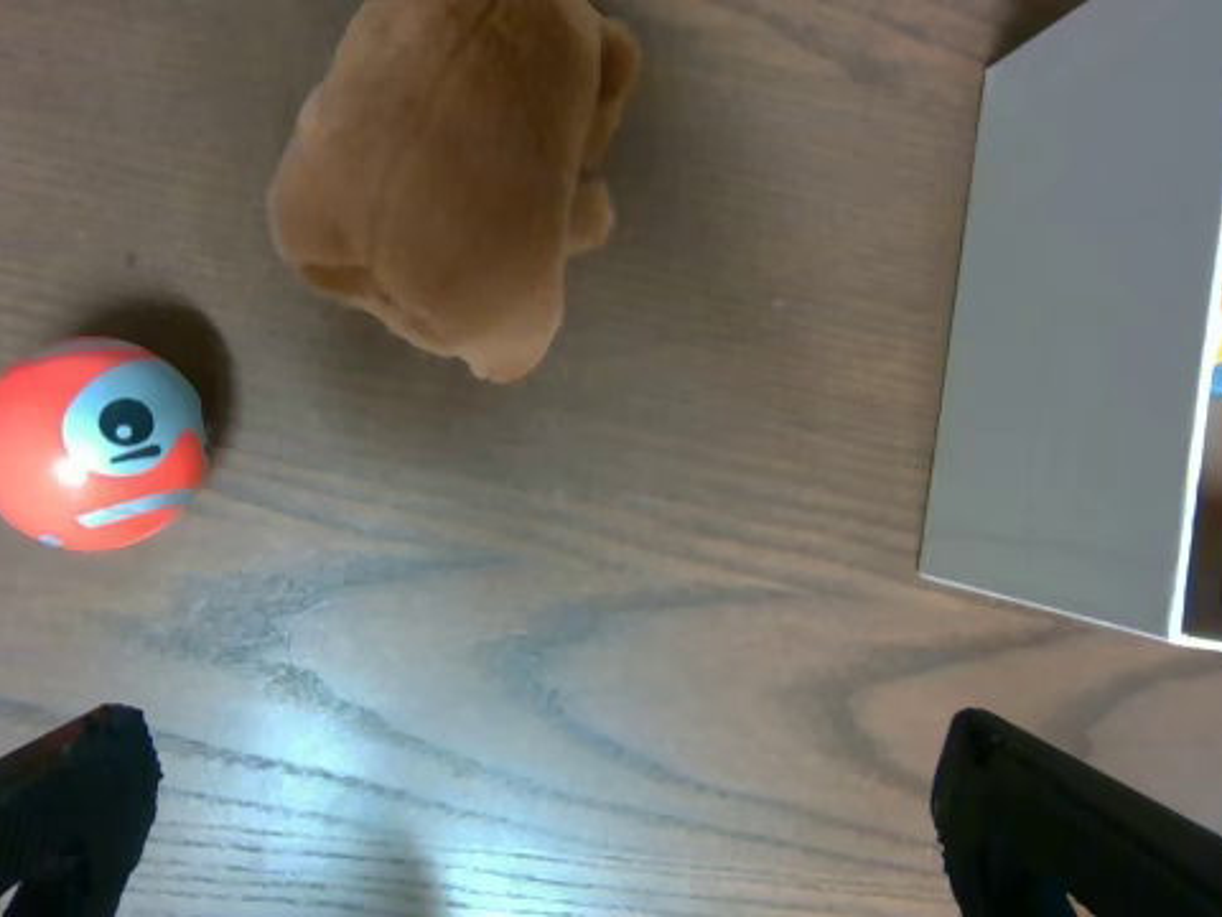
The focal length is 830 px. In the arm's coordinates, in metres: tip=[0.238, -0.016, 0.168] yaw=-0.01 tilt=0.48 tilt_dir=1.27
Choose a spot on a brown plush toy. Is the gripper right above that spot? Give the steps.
Brown plush toy: at (439, 199)
Going straight down, the gripper lands at: (452, 563)
Gap right in the picture ≈ -0.008 m
Gap up in the picture ≈ 0.097 m
Picture right, in the arm's axes = (cos(yaw), sin(yaw)) = (cos(-0.01), sin(-0.01)) = (1.000, -0.010)
Picture up, in the arm's axes = (-sin(yaw), cos(yaw)) = (0.010, 1.000)
Move = gap right · picture right + gap up · picture up = -0.008 · (1.000, -0.010) + 0.097 · (0.010, 1.000) = (-0.007, 0.097) m
New position = tip + move = (0.238, -0.016) + (-0.007, 0.097) = (0.231, 0.081) m
Length of the move = √((-0.007)² + 0.097²) = 0.097 m
Lined up (within 0.02 m)? 0.097 ≥ 0.02, so no
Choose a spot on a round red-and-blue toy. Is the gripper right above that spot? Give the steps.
Round red-and-blue toy: at (87, 441)
Going straight down, the gripper lands at: (452, 563)
Gap right in the picture ≈ -0.094 m
Gap up in the picture ≈ 0.038 m
Picture right, in the arm's axes = (cos(yaw), sin(yaw)) = (cos(-0.01), sin(-0.01)) = (1.000, -0.010)
Picture up, in the arm's axes = (-sin(yaw), cos(yaw)) = (0.010, 1.000)
Move = gap right · picture right + gap up · picture up = -0.094 · (1.000, -0.010) + 0.038 · (0.010, 1.000) = (-0.094, 0.039) m
New position = tip + move = (0.238, -0.016) + (-0.094, 0.039) = (0.144, 0.023) m
Length of the move = √((-0.094)² + 0.039²) = 0.102 m
Lined up (within 0.02 m)? 0.102 ≥ 0.02, so no
